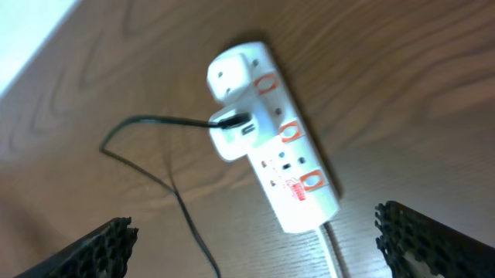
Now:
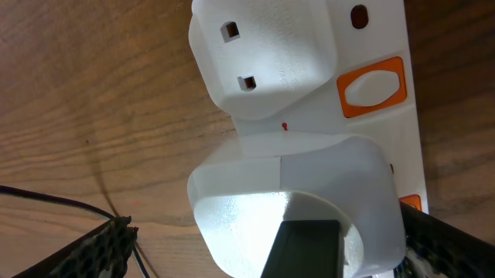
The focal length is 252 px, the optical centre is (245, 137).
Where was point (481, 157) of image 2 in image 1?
[322, 107]
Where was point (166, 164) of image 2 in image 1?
[202, 146]
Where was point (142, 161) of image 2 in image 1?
[190, 148]
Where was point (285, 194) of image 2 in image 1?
[234, 111]
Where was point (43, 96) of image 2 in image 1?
[144, 125]
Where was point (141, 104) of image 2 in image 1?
[190, 117]
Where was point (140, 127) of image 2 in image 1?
[190, 129]
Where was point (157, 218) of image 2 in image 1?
[198, 184]
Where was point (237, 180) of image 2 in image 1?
[222, 113]
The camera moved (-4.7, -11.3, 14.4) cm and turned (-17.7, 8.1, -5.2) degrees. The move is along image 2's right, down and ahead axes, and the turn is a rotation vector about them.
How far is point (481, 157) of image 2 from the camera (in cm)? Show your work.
Match in image 1: (322, 107)
Lens distortion: small
Without the rotation = (322, 107) rotated by (17.7, -8.1, 5.2) degrees = (295, 31)
Shift in x = 295 - 481 = -186 px
Pixels from centre = 295 - 245 = 50 px
Depth = (focal length · move right - pixels from centre · move ahead) / shift = (252 · (-4.7) - 50 · 14.4) / (-186) = (-1184.4 - 720) / (-186) = -1904.4 / (-186) = 10.2 cm
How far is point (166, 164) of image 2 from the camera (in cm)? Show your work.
Match in image 1: (202, 146)
Lens distortion: small
Without the rotation = (202, 146) rotated by (17.7, -8.1, 5.2) degrees = (164, 59)
Shift in y = 59 - 164 = -105 px
Pixels from centre = 59 - 137 = -78 px
Depth = (focal length · move down - pixels from centre · move ahead) / shift = (252 · (-11.3) - (-78) · 14.4) / (-105) = (-2847.6 - (-1123.2)) / (-105) = -1724.4 / (-105) = 16.4 cm
